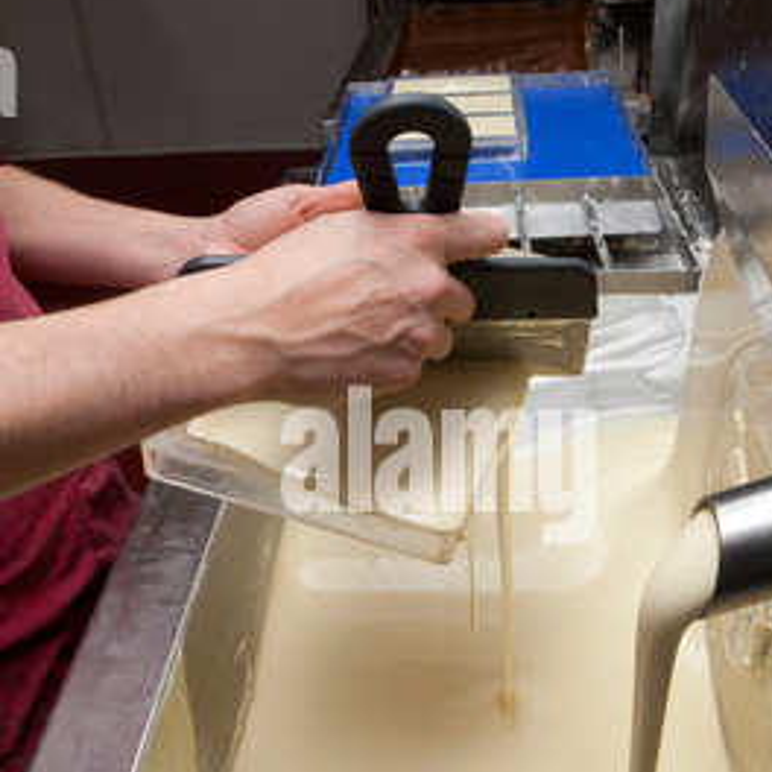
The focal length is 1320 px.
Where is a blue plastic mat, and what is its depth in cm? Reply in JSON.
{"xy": [554, 133], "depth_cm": 134.2}
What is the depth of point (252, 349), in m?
0.680
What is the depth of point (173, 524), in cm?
86.4
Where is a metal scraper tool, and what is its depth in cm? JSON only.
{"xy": [501, 282], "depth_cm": 70.6}
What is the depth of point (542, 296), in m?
0.701
